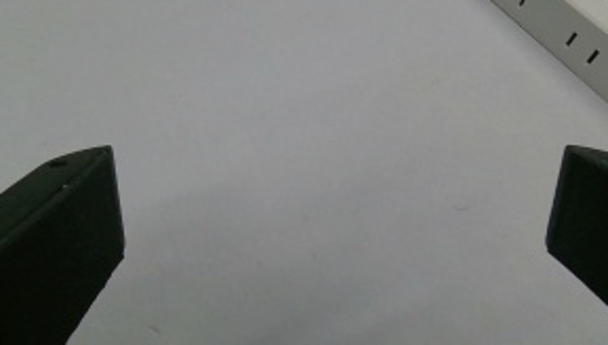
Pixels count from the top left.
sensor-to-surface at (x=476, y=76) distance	20 cm
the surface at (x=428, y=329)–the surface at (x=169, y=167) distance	10 cm
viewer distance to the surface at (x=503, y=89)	19 cm
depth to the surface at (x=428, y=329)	14 cm
